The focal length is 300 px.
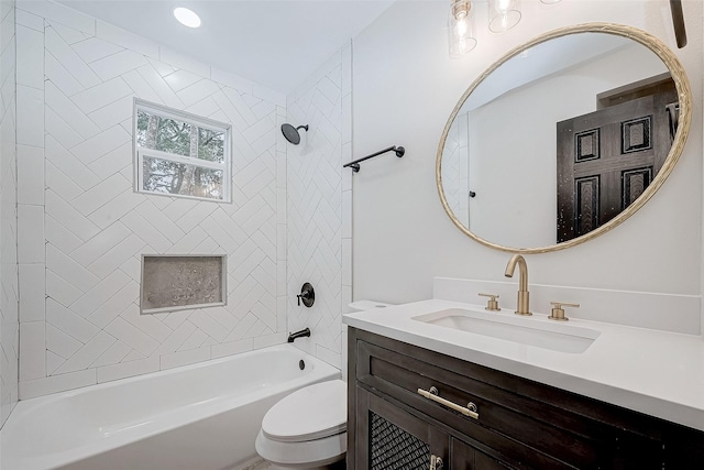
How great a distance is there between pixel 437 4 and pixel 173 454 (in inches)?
98.4

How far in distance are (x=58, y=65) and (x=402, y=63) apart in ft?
6.50

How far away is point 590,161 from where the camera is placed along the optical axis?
1.01 m

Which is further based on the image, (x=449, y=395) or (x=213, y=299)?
(x=213, y=299)

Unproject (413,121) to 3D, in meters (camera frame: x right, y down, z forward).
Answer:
(0.32, -0.59, 1.60)

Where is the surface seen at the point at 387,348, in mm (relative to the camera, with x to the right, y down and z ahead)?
(111, 352, 946)

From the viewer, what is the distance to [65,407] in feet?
5.52

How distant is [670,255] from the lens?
86cm

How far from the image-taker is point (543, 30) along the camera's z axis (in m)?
1.12

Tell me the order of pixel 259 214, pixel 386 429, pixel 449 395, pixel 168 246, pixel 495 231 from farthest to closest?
pixel 259 214
pixel 168 246
pixel 495 231
pixel 386 429
pixel 449 395

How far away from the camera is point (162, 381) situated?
201 centimetres

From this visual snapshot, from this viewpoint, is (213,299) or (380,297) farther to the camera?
(213,299)

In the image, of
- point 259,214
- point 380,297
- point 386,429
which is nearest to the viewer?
point 386,429

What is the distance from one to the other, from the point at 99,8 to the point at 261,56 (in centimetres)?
93

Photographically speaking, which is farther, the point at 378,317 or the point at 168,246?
the point at 168,246

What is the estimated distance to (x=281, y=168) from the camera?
2.69 meters

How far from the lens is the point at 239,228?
96.0 inches

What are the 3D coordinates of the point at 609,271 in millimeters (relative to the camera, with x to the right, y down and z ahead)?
(817, 115, 966)

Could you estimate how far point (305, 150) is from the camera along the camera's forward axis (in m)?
2.50

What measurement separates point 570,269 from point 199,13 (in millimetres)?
2316

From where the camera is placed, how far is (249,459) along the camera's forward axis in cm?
170

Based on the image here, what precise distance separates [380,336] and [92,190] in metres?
1.98

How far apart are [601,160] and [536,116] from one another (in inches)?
11.1
